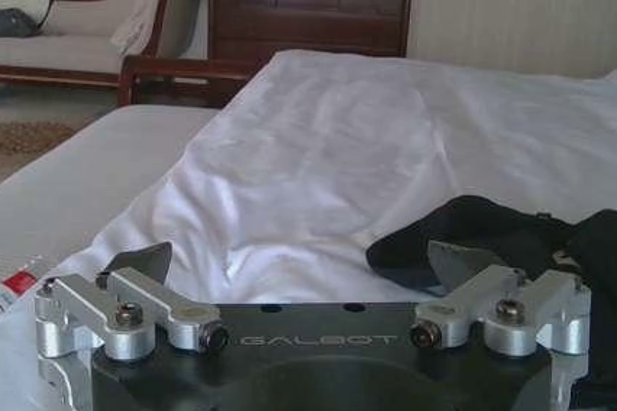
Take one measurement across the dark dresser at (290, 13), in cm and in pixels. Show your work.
True size ≈ 112.6 cm
Edges: (209, 13), (409, 13)
Apparent size = 409 - 209 = 200 px
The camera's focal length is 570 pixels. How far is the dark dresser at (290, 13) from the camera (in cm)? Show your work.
Distance = focal length × true size / apparent size = 570 × 112.6 / 200 = 320.9 cm
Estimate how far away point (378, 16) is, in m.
3.180
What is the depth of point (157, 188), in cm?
78.8
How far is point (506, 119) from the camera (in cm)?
112.5
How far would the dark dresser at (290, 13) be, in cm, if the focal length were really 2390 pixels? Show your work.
Distance = focal length × true size / apparent size = 2390 × 112.6 / 200 = 1345.6 cm
